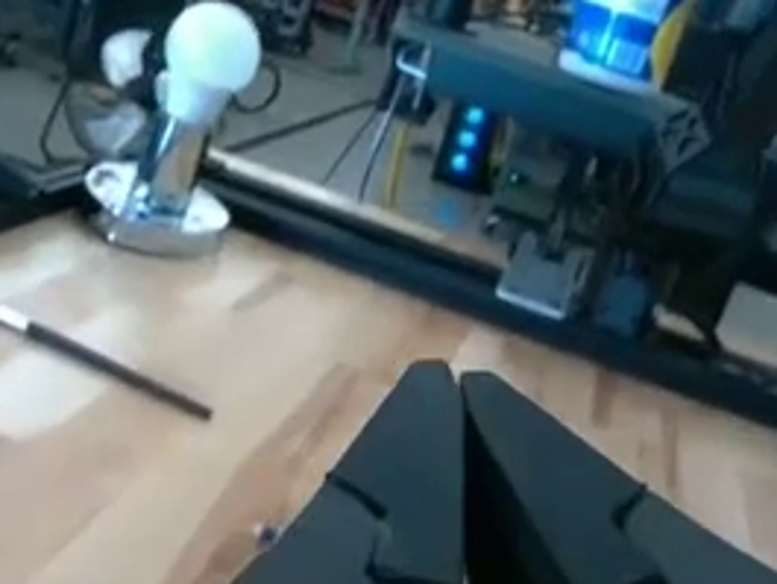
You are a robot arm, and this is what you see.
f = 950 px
Side to side, the width of the white bulb located at x=212, y=42 is about 2.3 inches.
